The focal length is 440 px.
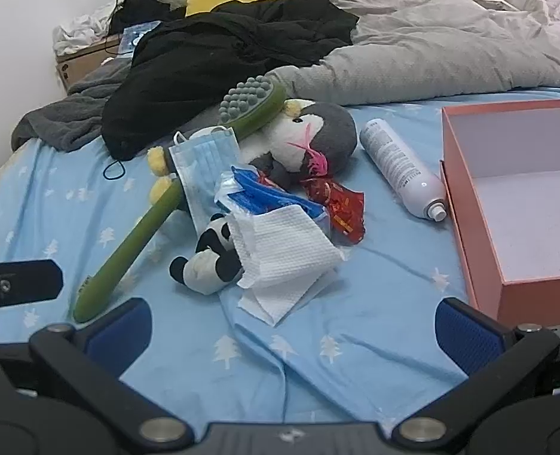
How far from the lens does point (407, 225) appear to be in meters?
0.557

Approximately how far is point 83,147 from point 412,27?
2.761 ft

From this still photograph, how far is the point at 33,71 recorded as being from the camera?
5.400ft

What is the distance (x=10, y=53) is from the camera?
1.484 m

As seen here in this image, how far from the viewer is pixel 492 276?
327 millimetres

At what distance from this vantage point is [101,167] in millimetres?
847

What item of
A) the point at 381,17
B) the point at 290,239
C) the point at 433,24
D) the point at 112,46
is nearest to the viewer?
the point at 290,239

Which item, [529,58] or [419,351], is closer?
[419,351]

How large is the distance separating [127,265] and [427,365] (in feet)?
1.234

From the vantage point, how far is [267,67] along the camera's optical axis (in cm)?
83.9

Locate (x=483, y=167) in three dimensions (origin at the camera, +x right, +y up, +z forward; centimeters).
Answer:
(29.4, 8.4, 59.1)

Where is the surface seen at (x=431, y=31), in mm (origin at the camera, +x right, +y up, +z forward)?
(341, 440, 892)

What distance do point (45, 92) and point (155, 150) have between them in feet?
4.723

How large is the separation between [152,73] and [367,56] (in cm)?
42.4

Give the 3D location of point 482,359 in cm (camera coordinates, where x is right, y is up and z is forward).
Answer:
(5.0, -3.4, 10.0)

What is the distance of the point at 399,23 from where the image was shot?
100.3 cm

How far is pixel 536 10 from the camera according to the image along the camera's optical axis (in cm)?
99.6

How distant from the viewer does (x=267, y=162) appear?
2.061ft

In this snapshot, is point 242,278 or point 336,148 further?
point 336,148

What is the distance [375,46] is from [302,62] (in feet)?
0.509

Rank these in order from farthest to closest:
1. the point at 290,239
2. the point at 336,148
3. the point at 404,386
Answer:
the point at 336,148
the point at 290,239
the point at 404,386

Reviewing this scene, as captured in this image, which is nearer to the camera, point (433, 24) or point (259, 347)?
point (259, 347)

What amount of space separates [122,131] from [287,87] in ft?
1.117
